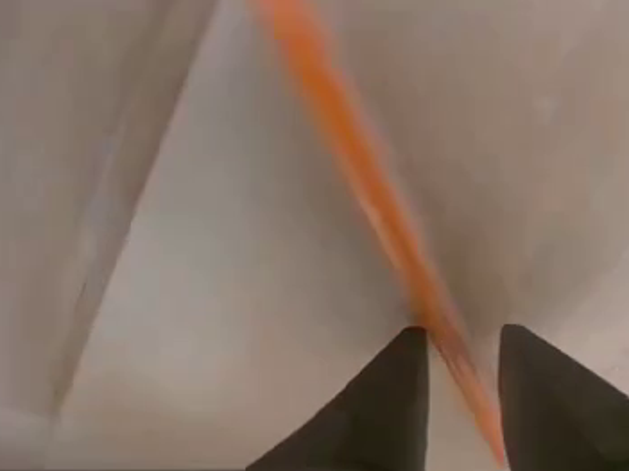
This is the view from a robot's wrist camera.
Prompt: distance camera the thin orange stick at (352, 158)
No need to be exact. Tell me briefly.
Response: Estimated at 9 centimeters.

Prompt: I want to know how far point (391, 398) is from the camera. No need to be exact. Answer in a sentence.
Response: The depth is 7 centimeters.

Prompt: Camera distance of point (330, 187)? No need to be exact. Tell me briefly.
Response: 9 centimeters or so.

Prompt: closer one? point (353, 131) / point (242, 325)
Tell me briefly.
Response: Point (353, 131).

Prompt: Estimate depth: point (171, 97). No need to be exact. Answer in a sentence.
Response: It's about 9 centimeters away.

Prompt: is point (9, 83) further away than 4 centimeters from cam
Return a boolean.
Response: true

Prompt: Please determine how far apart point (353, 131) and point (391, 398) are. No need to be exact. Tell me briefly.
Response: roughly 4 centimeters

